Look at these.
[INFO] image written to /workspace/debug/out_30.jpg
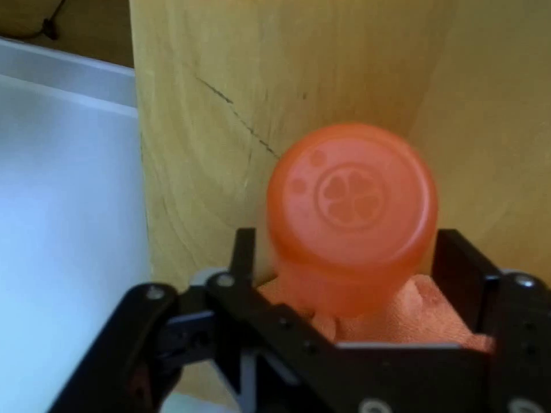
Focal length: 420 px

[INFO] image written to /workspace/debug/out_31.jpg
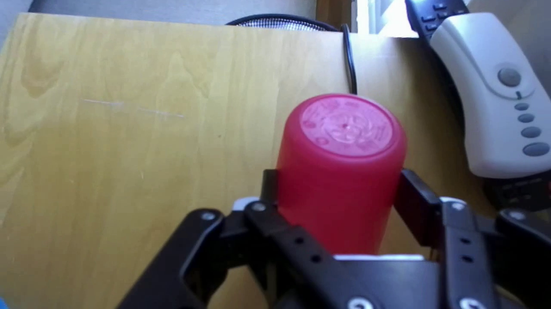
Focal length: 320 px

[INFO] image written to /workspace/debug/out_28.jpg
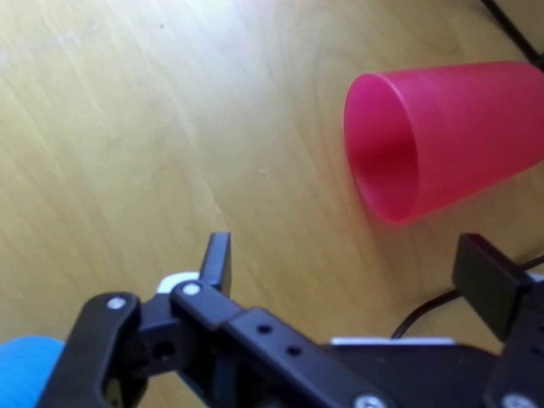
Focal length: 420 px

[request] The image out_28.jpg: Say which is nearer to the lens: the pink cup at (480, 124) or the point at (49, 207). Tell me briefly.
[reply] Should be the pink cup at (480, 124).
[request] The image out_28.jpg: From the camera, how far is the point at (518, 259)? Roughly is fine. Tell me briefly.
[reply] Close to 25 cm.
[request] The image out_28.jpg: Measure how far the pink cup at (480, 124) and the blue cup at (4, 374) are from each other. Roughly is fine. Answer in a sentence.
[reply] I'd say 24 cm.
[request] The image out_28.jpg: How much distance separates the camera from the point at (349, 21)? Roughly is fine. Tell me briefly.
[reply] Close to 25 cm.
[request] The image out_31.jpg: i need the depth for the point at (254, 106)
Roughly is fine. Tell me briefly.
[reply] Somewhere near 28 cm.
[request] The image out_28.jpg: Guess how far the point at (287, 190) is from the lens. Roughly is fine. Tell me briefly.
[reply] Depth: 24 cm.
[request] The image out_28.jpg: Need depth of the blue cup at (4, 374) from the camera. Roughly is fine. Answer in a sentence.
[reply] I'd estimate 18 cm.
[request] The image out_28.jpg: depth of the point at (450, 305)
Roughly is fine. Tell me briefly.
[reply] Approximately 24 cm.
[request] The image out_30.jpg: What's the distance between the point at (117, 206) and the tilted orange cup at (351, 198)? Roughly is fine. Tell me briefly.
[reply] Roughly 65 cm in a straight line.
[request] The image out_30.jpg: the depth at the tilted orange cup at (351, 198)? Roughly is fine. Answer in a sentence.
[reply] It's roughly 14 cm from the lens.
